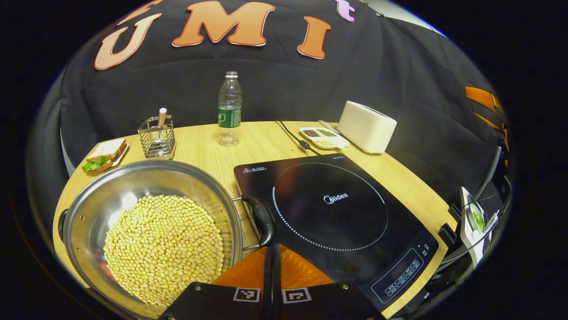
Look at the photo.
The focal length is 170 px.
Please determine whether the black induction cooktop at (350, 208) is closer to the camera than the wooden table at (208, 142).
yes
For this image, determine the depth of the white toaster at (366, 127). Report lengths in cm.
49.9 centimetres
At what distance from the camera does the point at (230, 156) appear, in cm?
39.6 centimetres
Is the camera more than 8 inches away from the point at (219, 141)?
yes
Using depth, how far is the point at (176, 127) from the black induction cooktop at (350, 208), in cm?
71.4 centimetres
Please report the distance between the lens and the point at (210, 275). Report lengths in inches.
4.9 inches
